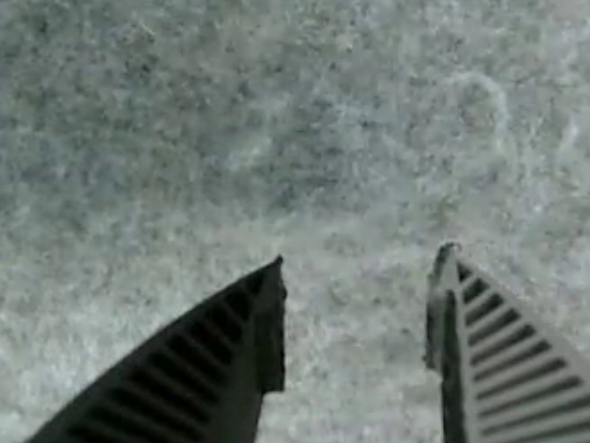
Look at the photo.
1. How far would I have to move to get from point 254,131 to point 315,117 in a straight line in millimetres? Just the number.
12
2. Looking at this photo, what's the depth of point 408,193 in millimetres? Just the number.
153
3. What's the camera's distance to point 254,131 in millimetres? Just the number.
153
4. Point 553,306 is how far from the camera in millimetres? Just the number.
155
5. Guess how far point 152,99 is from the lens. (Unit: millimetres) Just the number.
154
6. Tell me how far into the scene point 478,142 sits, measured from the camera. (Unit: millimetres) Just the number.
149
